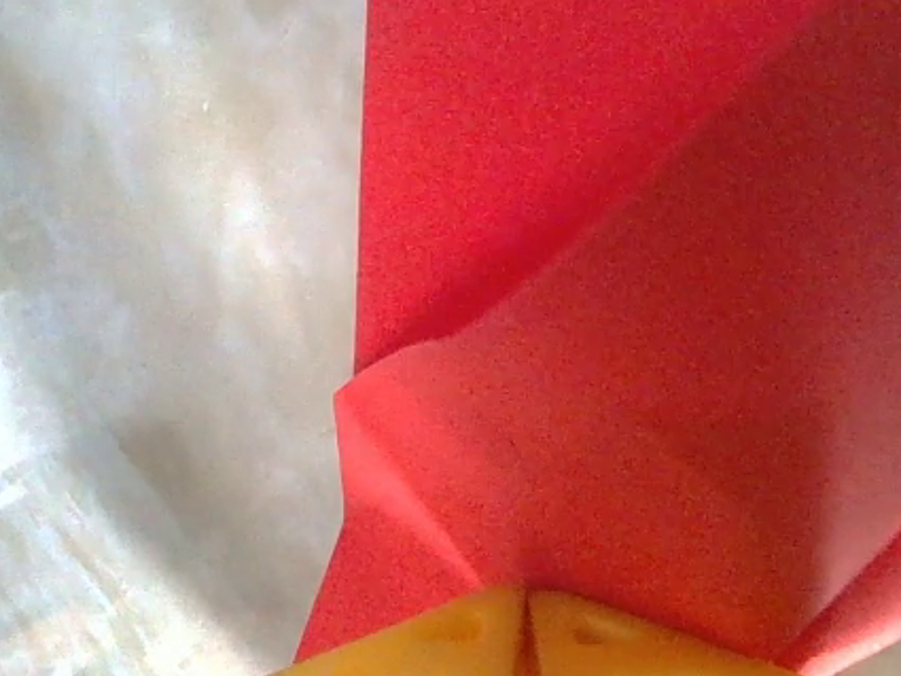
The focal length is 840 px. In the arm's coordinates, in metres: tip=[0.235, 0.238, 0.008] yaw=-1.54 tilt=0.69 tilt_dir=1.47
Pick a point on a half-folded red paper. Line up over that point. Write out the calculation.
Half-folded red paper: at (704, 221)
Where the gripper would land: (540, 629)
Offset right in the image ≈ 0.019 m
Offset up in the image ≈ 0.050 m
Image right, in the arm's axes = (cos(yaw), sin(yaw)) = (cos(-1.54), sin(-1.54)) = (0.031, -1.000)
Image up, in the arm's axes = (-sin(yaw), cos(yaw)) = (1.000, 0.031)
Move = offset right × image right + offset up × image up = 0.019 × (0.031, -1.000) + 0.050 × (1.000, 0.031) = (0.051, -0.017) m
Goal = tip + move = (0.235, 0.238) + (0.051, -0.017) = (0.286, 0.221) m
Distance to move = √(0.051² + (-0.017)²) = 0.054 m
Lined up before the move (within 0.02 m)? 0.054 ≥ 0.02, so no
